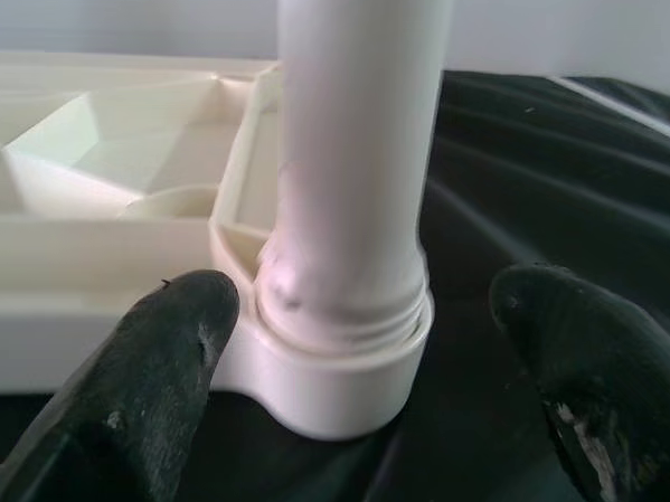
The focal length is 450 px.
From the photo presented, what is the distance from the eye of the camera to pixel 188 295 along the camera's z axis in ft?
0.267

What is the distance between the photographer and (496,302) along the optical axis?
0.313 feet

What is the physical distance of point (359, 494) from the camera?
12.9 centimetres

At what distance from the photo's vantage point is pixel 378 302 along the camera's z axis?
0.115 meters

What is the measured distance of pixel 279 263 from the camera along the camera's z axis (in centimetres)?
11.6

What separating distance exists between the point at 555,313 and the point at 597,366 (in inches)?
0.53

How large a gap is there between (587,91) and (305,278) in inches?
22.27

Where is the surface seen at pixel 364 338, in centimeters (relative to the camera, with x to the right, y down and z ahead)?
(0.8, 2.3, 11.9)

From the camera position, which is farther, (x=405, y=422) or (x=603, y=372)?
(x=405, y=422)

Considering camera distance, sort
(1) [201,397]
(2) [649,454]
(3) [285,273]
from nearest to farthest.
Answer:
(2) [649,454] → (1) [201,397] → (3) [285,273]

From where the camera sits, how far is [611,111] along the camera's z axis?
49.4 cm

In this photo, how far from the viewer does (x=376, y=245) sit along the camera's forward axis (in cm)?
10.7

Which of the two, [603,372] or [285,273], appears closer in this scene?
[603,372]

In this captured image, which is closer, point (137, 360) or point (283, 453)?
point (137, 360)

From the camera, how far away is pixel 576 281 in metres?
0.082

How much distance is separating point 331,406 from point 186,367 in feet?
0.218

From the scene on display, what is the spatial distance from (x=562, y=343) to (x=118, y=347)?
0.228ft

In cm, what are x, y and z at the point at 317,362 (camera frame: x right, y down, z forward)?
(-0.5, 3.0, 12.2)

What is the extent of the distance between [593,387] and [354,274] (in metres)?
0.056

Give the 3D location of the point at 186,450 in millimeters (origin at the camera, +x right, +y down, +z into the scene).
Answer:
(-24, 32, 72)

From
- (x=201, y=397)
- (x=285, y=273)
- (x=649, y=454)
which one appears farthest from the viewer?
(x=285, y=273)

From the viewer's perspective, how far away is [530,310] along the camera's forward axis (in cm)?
8.4

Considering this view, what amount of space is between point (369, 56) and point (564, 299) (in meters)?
0.056
